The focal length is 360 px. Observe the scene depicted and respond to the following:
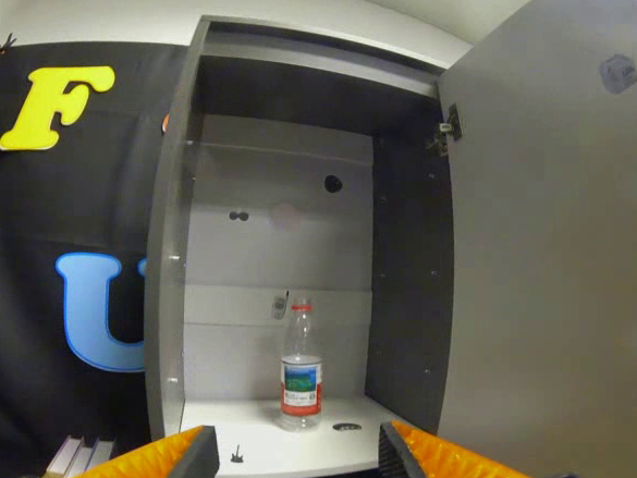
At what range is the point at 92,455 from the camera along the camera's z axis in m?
0.38

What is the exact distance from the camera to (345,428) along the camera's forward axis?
457 mm

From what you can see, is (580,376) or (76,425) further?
(76,425)

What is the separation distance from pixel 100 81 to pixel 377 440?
3.738 feet

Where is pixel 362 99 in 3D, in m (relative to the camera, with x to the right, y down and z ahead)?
(0.073, -0.259, 0.526)

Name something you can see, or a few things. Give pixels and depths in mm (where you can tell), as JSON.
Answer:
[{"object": "white shelf", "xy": [280, 455], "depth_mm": 354}, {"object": "clear plastic bottle", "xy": [301, 363]}, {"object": "cabinet door", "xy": [584, 280], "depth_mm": 240}]

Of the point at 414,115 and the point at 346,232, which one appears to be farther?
the point at 346,232

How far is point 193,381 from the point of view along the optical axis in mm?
549

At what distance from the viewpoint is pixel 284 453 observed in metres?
0.36

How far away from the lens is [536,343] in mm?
279

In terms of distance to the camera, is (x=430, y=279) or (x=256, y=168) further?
(x=256, y=168)

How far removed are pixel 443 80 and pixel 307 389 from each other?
570 mm

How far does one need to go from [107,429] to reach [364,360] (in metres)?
0.64

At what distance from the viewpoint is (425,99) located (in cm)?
48.9

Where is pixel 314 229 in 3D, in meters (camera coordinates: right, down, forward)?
(-0.008, -0.022, 0.665)

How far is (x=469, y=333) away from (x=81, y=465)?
0.62m

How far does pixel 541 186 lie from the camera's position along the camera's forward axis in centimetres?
29.7

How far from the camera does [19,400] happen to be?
52.2cm
